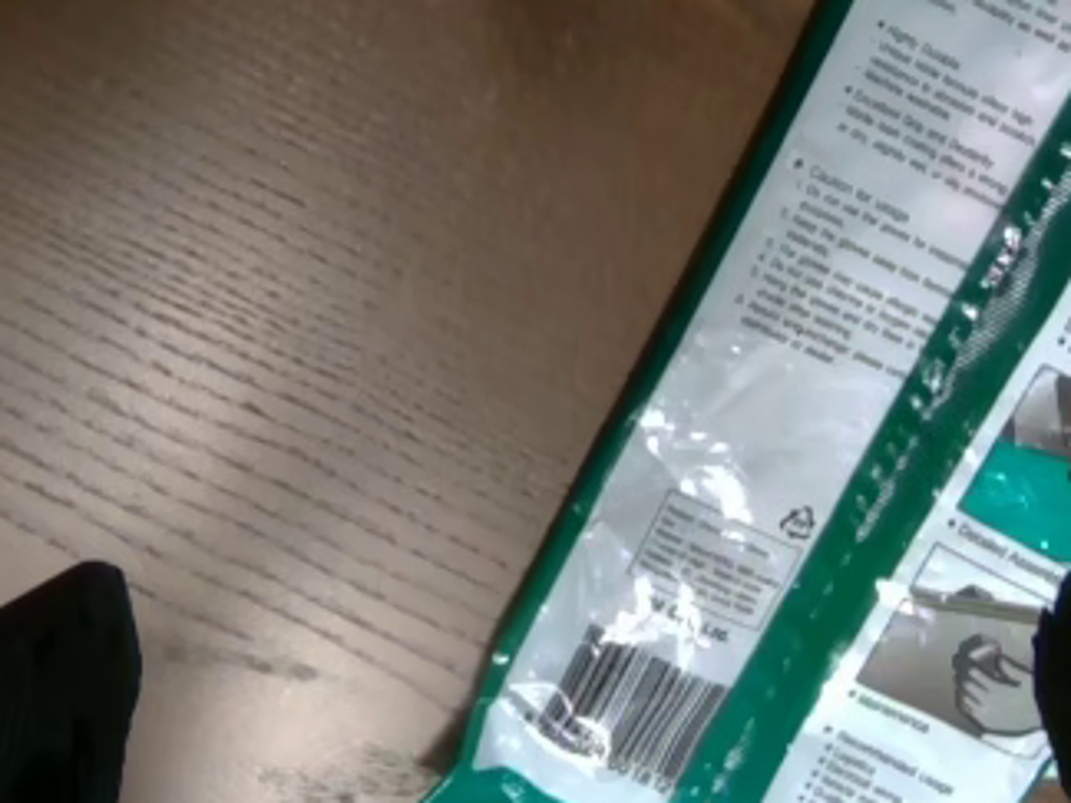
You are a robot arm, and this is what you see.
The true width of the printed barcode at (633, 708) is 4 cm.
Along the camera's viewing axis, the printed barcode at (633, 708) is 25 cm out.
